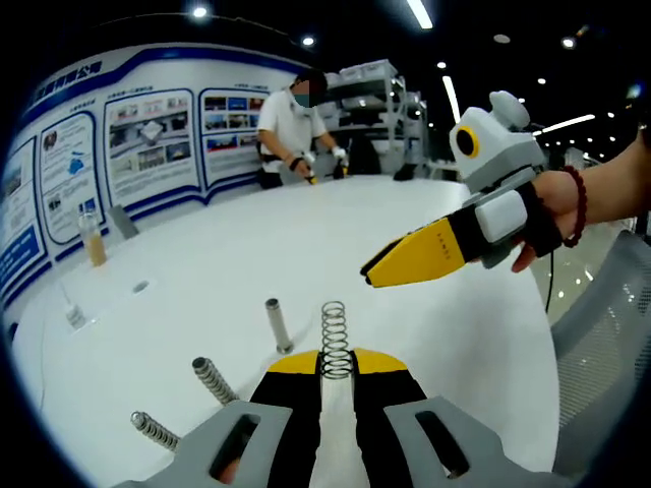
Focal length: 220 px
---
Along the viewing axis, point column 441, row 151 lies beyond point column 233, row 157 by 2.88 m.
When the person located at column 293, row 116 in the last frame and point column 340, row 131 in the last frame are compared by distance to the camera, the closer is the person located at column 293, row 116 in the last frame.
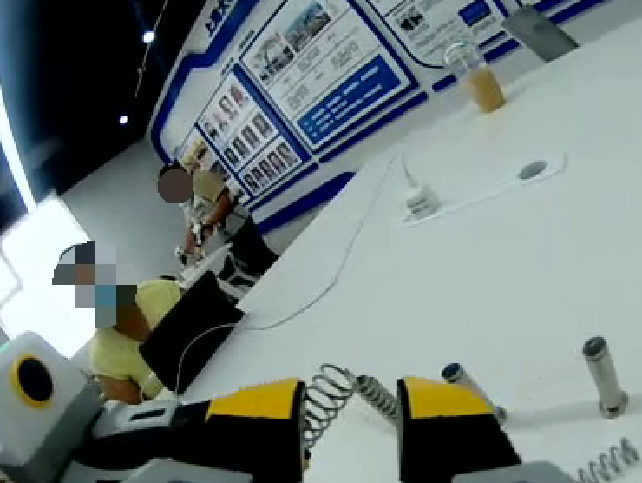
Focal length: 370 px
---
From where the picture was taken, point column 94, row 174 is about 4.25 m away.
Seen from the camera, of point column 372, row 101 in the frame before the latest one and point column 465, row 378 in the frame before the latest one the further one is point column 372, row 101 in the frame before the latest one.
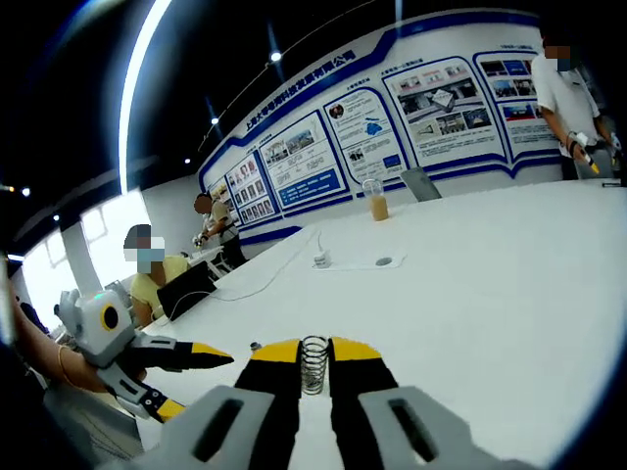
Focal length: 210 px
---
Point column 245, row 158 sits 3.08 m from the camera.
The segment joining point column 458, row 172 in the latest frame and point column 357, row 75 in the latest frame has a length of 1.45 m.
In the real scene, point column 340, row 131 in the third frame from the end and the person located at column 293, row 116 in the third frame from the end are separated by 1.12 m, point to point.
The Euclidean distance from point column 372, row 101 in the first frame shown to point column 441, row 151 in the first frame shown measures 3.04 m.
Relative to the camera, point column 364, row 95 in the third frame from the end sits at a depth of 2.27 m.
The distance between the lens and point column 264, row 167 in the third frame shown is 2.94 m.
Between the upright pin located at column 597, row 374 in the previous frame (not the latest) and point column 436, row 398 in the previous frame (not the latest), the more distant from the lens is the upright pin located at column 597, row 374 in the previous frame (not the latest).
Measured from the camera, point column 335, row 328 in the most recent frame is 0.30 m away.
